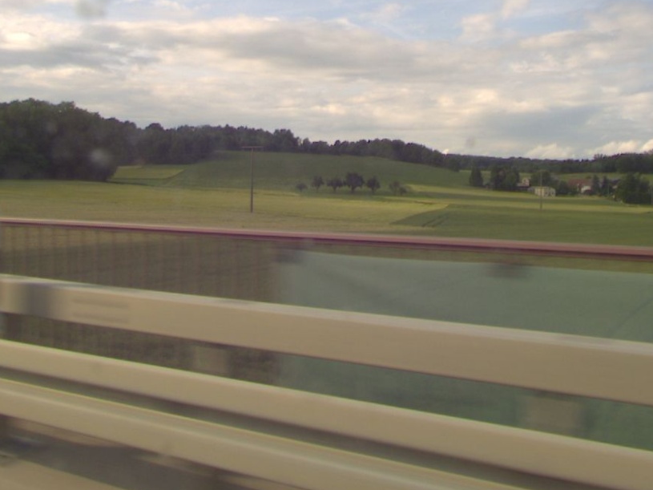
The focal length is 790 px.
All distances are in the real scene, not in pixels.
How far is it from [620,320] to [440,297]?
10.7 m

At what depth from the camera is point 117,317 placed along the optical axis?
40.0 meters

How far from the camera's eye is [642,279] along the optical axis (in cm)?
6566

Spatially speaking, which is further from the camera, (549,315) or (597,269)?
(597,269)

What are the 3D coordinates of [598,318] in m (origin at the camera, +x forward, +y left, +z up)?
(44.62, -14.82, -3.75)

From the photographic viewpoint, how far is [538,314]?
4469cm

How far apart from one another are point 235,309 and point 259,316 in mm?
2596

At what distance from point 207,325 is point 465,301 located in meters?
17.5

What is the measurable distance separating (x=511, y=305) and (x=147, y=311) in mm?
21404

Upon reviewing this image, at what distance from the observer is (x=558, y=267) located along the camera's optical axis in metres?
74.7

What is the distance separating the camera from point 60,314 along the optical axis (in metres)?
38.6

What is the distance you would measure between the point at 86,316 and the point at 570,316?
26.0 meters

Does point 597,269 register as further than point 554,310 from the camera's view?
Yes

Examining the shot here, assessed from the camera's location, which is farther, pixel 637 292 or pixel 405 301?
pixel 637 292

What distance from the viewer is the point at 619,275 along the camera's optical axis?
68.2m

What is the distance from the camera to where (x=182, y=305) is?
44533mm

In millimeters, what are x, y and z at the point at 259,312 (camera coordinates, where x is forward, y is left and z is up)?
(43746, 3732, -3509)

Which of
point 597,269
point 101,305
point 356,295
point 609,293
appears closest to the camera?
point 101,305

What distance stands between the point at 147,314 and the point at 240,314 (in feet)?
16.3

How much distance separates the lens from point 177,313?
41.7m

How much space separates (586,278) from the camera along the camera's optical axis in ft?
210

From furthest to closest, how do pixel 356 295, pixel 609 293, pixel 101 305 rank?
1. pixel 609 293
2. pixel 356 295
3. pixel 101 305

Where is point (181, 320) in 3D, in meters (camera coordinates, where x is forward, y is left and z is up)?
(40.45, 7.46, -3.66)
